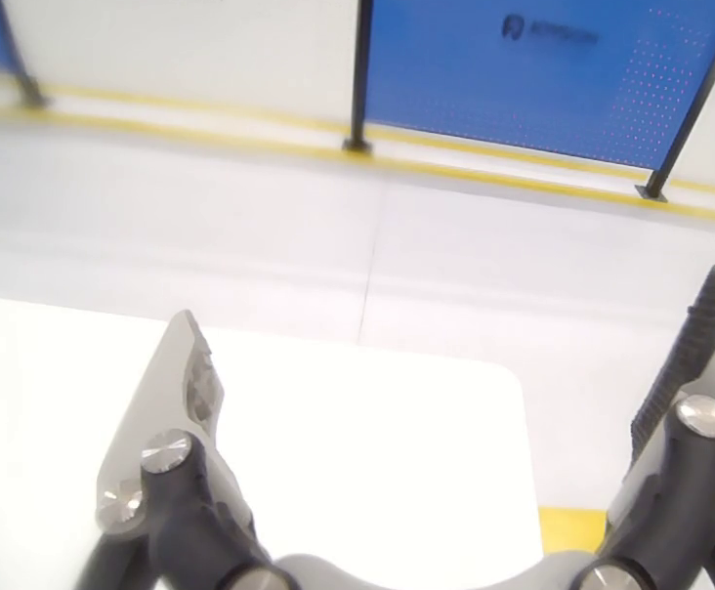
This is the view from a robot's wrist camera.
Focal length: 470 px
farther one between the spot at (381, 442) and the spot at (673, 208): the spot at (673, 208)
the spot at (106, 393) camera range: 45.5 cm
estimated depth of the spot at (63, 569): 35.0 cm
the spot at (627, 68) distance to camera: 176.5 cm
